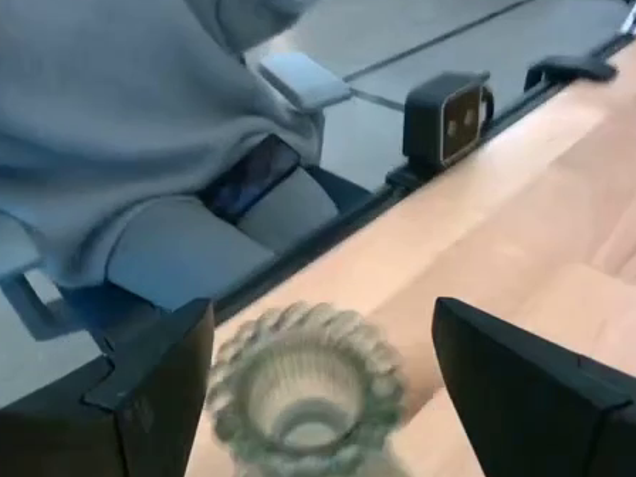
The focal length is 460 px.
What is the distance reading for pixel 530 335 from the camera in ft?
0.28

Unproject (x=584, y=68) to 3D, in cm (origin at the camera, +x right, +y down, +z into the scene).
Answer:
(22.2, -14.3, 40.4)

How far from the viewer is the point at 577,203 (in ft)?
0.91

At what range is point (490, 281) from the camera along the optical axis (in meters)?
0.23

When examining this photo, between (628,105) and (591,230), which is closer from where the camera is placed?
(591,230)

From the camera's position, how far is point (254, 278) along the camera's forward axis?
0.24m

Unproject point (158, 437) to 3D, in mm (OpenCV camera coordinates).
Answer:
(-25, 32, 71)

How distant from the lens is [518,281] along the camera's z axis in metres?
0.23

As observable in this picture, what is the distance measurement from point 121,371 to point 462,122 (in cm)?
27.5

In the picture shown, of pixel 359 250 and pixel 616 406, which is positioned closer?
pixel 616 406

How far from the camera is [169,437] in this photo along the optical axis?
76 millimetres

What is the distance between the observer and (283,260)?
25.3cm

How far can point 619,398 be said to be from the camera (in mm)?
64

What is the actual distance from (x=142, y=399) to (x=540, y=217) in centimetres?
25.7

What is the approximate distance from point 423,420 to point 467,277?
0.08 meters

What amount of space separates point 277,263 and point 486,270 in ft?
0.35

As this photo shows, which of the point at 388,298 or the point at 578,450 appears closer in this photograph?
the point at 578,450
